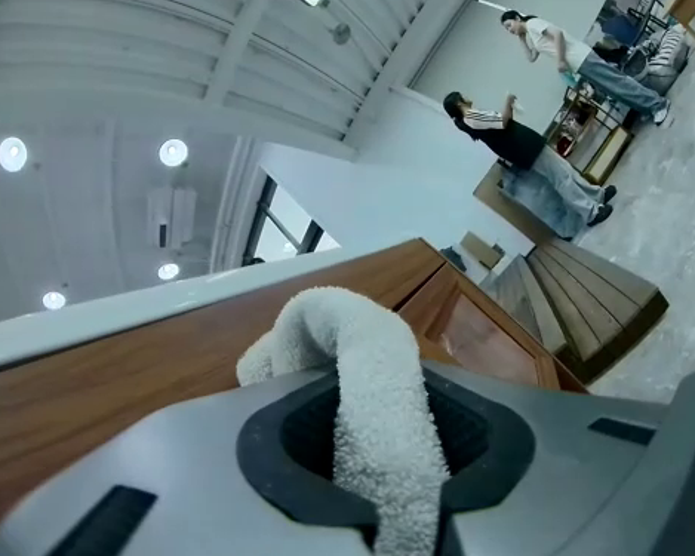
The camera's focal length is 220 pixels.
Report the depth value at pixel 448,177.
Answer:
240.9 centimetres
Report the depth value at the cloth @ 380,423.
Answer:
6.1 centimetres
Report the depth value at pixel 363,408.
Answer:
6.6 centimetres
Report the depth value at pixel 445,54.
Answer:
195.0 centimetres
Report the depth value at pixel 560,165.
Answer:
124.3 centimetres
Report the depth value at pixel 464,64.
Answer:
187.0 centimetres
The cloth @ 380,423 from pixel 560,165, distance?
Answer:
233.9 centimetres
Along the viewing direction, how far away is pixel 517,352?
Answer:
29.5 centimetres
